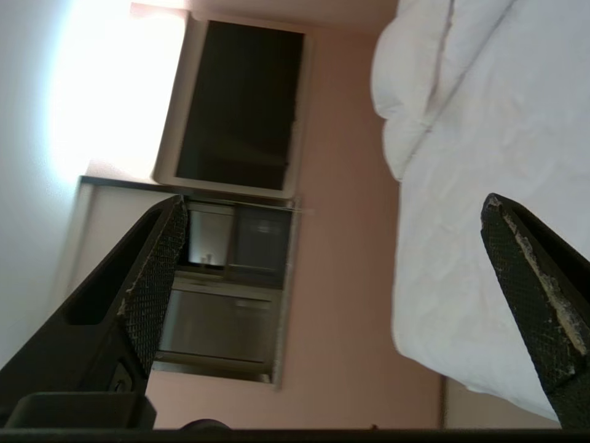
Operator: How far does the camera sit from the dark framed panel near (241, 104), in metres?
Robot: 2.82
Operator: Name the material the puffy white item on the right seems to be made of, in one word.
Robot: fabric
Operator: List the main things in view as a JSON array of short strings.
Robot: ["white bedding", "dark rectangular panel with a pale frame", "shelf-like unit", "pinkish surface", "black gripper fingers"]
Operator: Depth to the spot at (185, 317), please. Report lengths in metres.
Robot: 2.56
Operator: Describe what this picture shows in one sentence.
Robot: A sideways view of a room shows soft white bedding on the right, a pinkish surface in the middle, and a dark rectangular panel with a pale frame above a shelf-like unit on the left, with black gripper fingers at the edges.
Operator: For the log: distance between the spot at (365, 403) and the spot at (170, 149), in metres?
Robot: 2.06
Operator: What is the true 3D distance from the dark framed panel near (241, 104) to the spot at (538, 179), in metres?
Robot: 2.32
